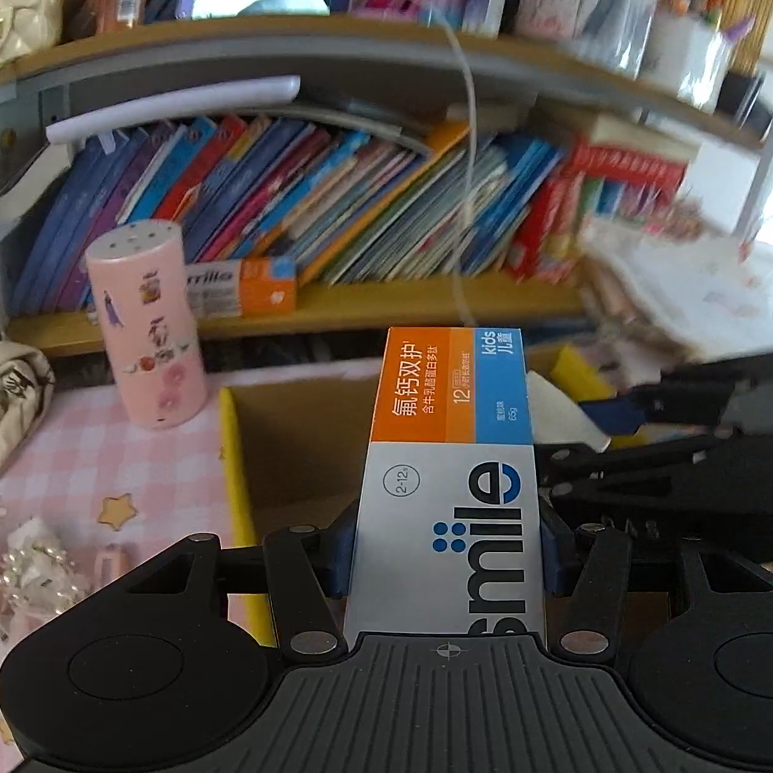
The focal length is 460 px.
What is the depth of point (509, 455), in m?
0.135
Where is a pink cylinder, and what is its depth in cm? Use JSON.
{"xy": [150, 328], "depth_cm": 29.2}
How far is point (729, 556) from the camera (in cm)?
7.9
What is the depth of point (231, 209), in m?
0.402
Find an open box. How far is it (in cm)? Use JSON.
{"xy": [276, 439], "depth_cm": 27.7}
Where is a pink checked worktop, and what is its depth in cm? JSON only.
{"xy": [97, 458], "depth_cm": 31.0}
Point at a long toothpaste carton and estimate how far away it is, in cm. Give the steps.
Pixel: (450, 464)
Endpoints: (361, 485), (536, 480)
Size in pixels = √((536 - 361)² + (485 - 480)²) = 175 px
True size ≈ 5.0 cm
Distance = focal length · true size / size in pixels = 460 · 5.0 / 175 = 13.1 cm
